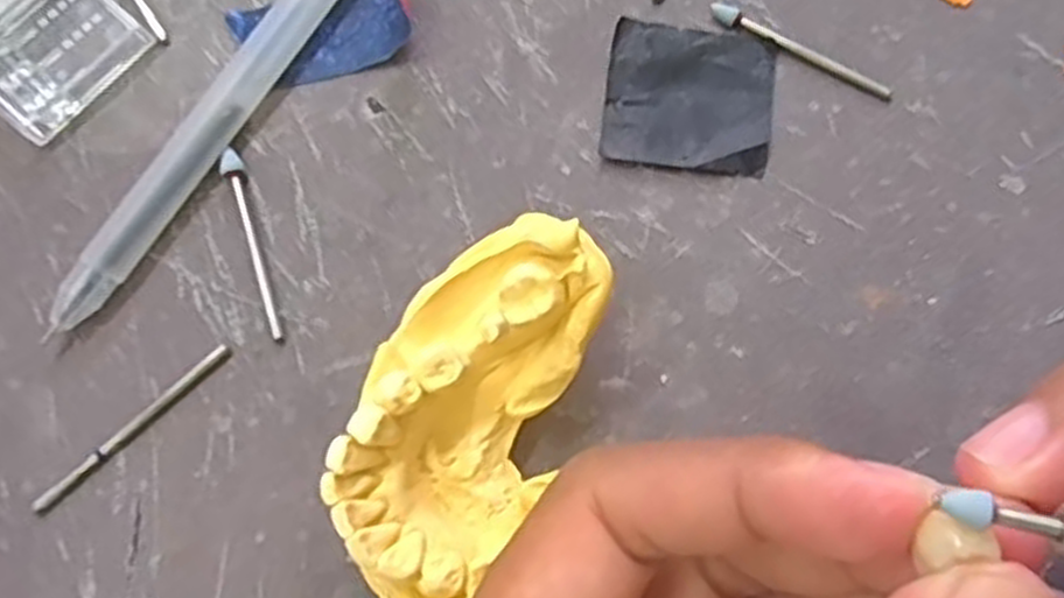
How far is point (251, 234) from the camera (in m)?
0.180
